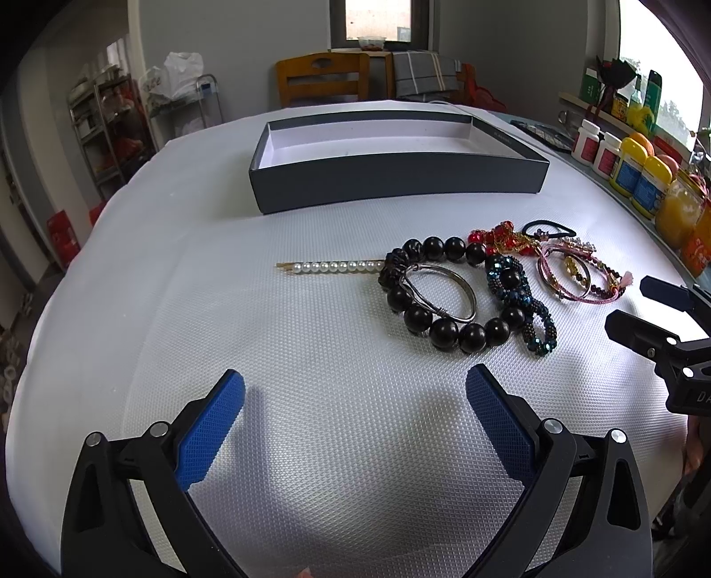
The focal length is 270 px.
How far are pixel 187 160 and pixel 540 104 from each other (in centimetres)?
128.0

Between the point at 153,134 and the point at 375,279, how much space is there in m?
1.50

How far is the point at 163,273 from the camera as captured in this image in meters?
0.17

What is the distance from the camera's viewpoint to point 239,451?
3.88 inches

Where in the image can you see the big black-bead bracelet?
[445, 294]

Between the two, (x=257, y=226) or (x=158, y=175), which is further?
(x=158, y=175)

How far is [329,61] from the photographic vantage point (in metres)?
0.88

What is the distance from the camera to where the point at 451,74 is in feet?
2.87

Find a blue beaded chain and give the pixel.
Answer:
[522,303]

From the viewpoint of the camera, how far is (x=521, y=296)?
13.0 cm

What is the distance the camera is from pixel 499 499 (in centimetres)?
8.0

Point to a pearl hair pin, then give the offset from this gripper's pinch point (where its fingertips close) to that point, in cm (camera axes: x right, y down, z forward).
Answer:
[331,267], offset (-1.4, -5.1, 3.5)

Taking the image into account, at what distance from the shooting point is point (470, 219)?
20.3 cm

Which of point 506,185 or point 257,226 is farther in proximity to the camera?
point 506,185

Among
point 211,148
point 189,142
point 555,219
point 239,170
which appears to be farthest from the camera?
point 189,142

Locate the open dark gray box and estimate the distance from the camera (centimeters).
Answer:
(396, 182), 21.3 centimeters

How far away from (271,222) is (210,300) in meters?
0.08

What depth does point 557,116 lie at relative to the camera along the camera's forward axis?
706 millimetres

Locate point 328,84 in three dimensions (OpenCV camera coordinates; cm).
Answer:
(-12.0, -93.2, 95.2)

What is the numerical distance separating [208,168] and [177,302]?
0.792ft

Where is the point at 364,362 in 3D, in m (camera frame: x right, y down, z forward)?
(0.004, 0.032, 0.128)
